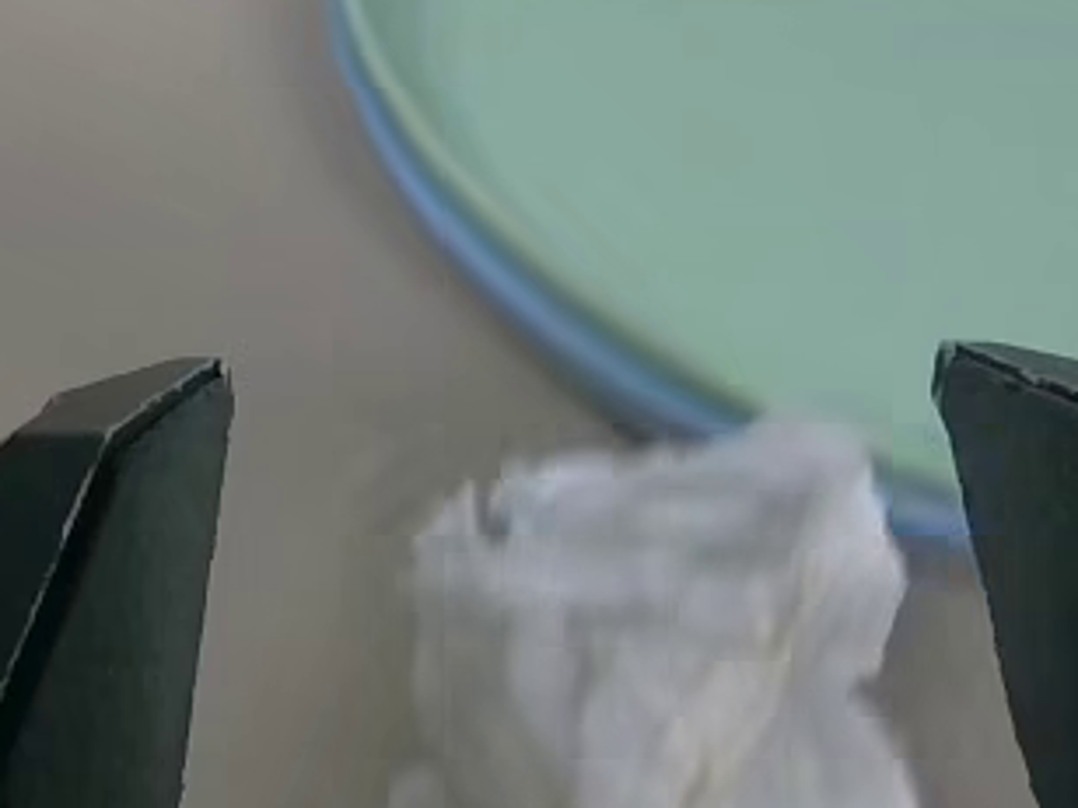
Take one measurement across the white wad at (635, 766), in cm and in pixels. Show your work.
True size ≈ 4.5 cm
Opposite edges: (393, 785), (899, 747)
Size in pixels = √((899 − 393)² + (785 − 747)²) = 507 px
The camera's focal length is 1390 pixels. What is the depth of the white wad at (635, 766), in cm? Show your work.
Distance = focal length × true size ÷ size in pixels = 1390 × 4.5 ÷ 507 = 12.3 cm
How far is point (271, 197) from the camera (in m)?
0.202
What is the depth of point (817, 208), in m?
0.219
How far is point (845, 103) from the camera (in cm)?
24.1
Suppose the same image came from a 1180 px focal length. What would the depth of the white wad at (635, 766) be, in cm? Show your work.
Distance = focal length × true size ÷ size in pixels = 1180 × 4.5 ÷ 507 = 10.5 cm
